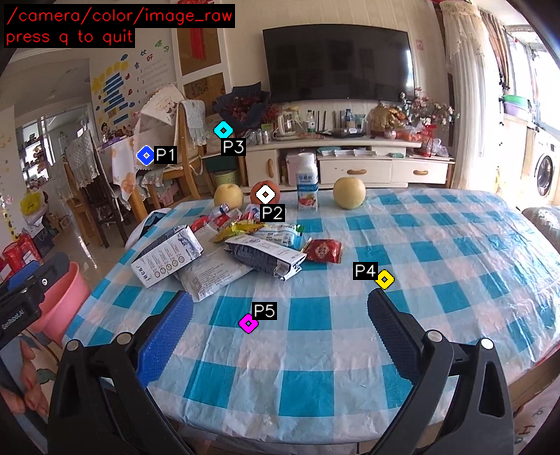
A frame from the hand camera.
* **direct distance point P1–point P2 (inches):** 55.1
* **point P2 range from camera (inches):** 20.9
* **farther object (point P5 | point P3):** point P3
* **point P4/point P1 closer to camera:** point P4
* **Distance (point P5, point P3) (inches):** 67.2
